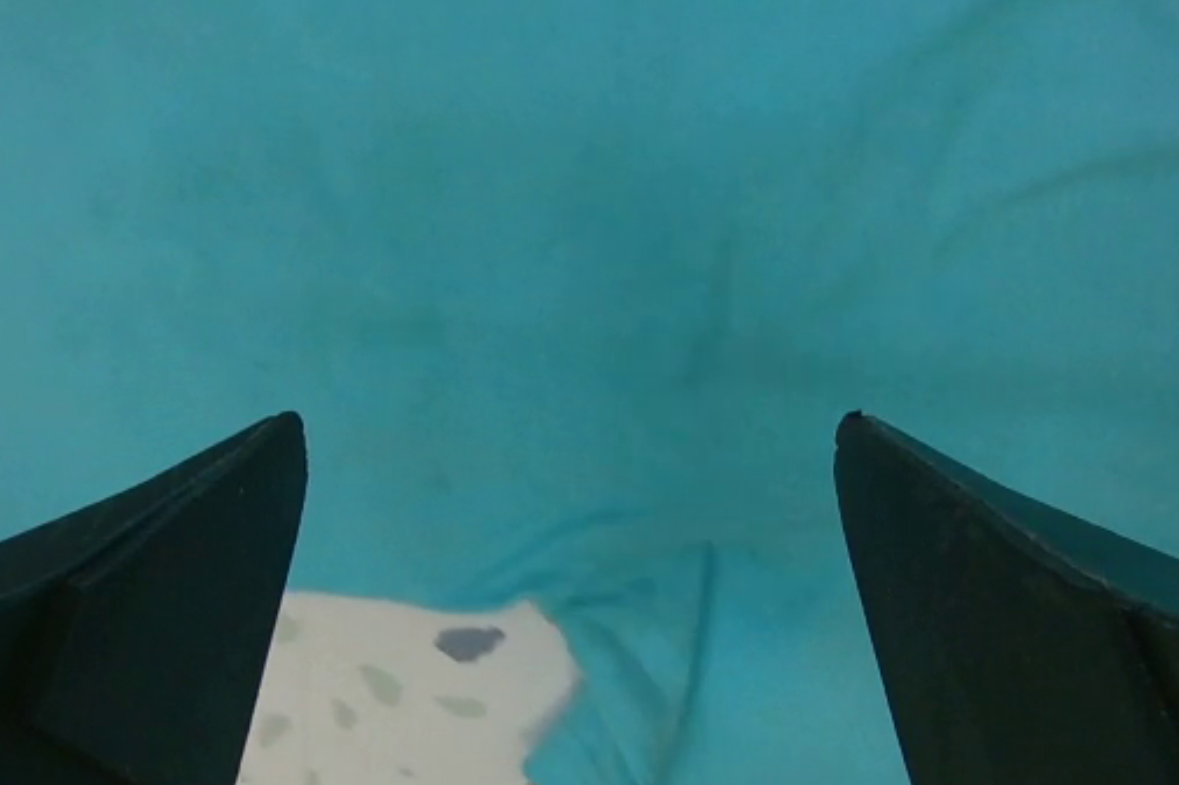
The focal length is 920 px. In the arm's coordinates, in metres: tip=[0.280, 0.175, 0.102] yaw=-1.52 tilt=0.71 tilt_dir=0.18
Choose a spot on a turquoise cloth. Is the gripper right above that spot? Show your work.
Turquoise cloth: pixel (570, 127)
Spot straight below the gripper: (609, 342)
Offset right in the image ≈ -0.009 m
Offset up in the image ≈ 0.054 m
Image right, in the arm's axes = (cos(yaw), sin(yaw)) = (cos(-1.52), sin(-1.52)) = (0.051, -0.999)
Image up, in the arm's axes = (-sin(yaw), cos(yaw)) = (0.999, 0.051)
Move = offset right · image right + offset up · image up = -0.009 · (0.051, -0.999) + 0.054 · (0.999, 0.051) = (0.053, 0.012) m
Target = tip + move = (0.280, 0.175) + (0.053, 0.012) = (0.333, 0.187) m
Length of the move = √(0.053² + 0.012²) = 0.054 m
Lined up (within 0.02 m)? 0.054 ≥ 0.02, so no
